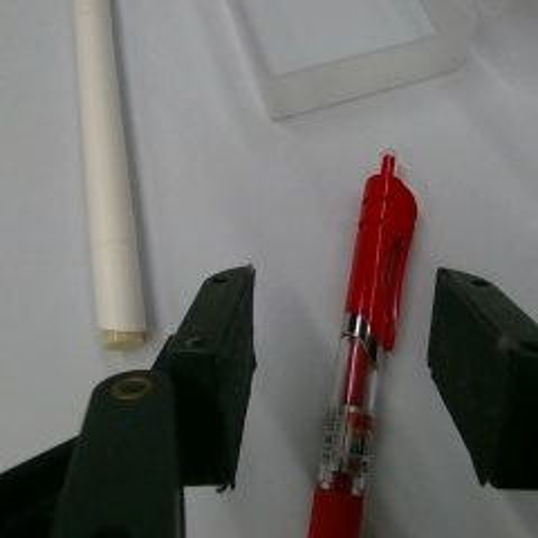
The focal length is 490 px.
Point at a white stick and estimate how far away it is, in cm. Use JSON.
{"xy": [115, 265], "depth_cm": 13.7}
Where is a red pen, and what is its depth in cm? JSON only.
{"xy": [388, 207], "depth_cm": 13.9}
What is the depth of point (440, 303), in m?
0.10
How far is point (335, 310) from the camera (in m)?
0.14
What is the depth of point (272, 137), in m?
0.16
